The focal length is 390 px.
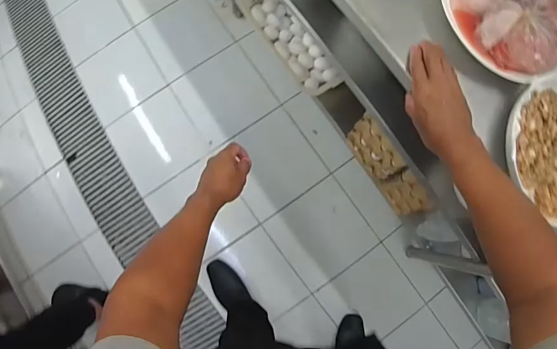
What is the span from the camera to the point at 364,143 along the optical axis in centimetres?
106.0

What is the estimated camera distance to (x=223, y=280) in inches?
50.82

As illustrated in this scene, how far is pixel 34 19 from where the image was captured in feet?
4.551

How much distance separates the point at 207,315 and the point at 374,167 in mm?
754

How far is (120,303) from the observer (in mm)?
369

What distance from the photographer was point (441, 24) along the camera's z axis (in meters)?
0.547

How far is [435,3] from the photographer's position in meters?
0.551

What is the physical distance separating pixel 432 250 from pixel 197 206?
0.903 m

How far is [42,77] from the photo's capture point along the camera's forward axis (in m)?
1.363

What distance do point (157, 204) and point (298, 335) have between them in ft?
2.261

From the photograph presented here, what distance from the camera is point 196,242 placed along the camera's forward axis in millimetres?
503

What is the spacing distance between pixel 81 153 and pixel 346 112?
3.196 feet

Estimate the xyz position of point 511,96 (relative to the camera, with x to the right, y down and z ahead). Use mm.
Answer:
(387, -118, 555)

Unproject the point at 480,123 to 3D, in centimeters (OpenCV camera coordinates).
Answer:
(30.8, -6.9, 53.6)

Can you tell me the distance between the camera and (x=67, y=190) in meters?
1.316

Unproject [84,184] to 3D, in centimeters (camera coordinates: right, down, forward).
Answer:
(-72.4, 5.6, 133.9)
